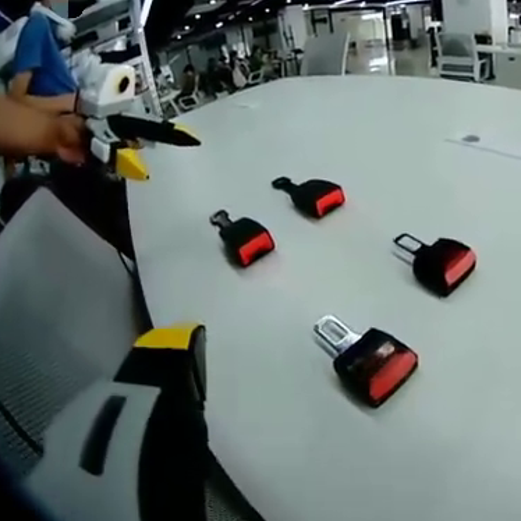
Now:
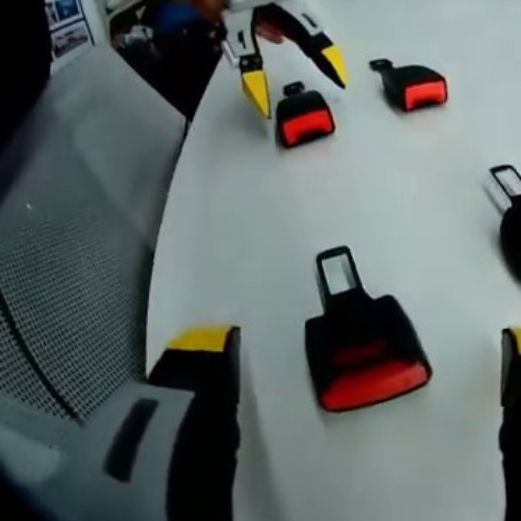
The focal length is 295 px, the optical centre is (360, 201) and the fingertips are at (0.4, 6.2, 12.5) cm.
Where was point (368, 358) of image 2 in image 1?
[382, 357]
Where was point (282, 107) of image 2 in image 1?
[225, 236]
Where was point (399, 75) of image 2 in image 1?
[304, 192]
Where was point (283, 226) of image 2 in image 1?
[273, 320]
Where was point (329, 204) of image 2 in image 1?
[297, 296]
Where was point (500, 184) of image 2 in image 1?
[403, 247]
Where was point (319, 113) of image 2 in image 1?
[261, 236]
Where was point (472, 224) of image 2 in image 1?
[395, 276]
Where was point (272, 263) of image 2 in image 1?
[279, 345]
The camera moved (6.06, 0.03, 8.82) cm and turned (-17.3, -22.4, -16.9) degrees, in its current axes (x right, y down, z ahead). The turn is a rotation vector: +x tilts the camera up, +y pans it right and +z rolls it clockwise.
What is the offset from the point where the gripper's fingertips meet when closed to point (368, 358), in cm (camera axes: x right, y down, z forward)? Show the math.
Same point in image 1: (382, 357)
Lens distortion: too large to triangulate
Depth by eye ≈ 10.8 cm
Right of the camera ≈ 0.3 cm
Down from the camera ≈ 6.4 cm
Offset = (right, down, depth) - fingertips = (0.3, 6.4, 10.8) - (0.4, 6.2, 12.5) = (-0.1, 0.2, -1.7) cm
If I closed now, would that point be between the fingertips? yes
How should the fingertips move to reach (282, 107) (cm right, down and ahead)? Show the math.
Same point in image 1: (225, 236)
Lens distortion: too large to triangulate
Depth by eye ≈ 26.3 cm
Right of the camera ≈ -7.5 cm
Down from the camera ≈ -8.9 cm
Offset = (right, down, depth) - fingertips = (-7.5, -8.9, 26.3) - (0.4, 6.2, 12.5) = (-7.9, -15.1, 13.8) cm
If I closed now, would that point be between the fingertips? no
